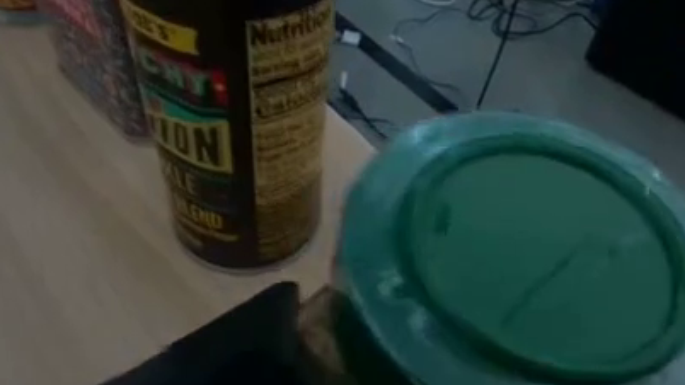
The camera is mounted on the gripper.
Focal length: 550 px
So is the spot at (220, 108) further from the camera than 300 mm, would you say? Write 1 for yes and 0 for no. 0
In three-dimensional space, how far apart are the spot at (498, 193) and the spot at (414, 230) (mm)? Just about 13 mm.
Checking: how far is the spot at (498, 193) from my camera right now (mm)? The spot at (498, 193) sits about 67 mm away.
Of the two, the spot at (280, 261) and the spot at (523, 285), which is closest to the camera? That would be the spot at (523, 285).
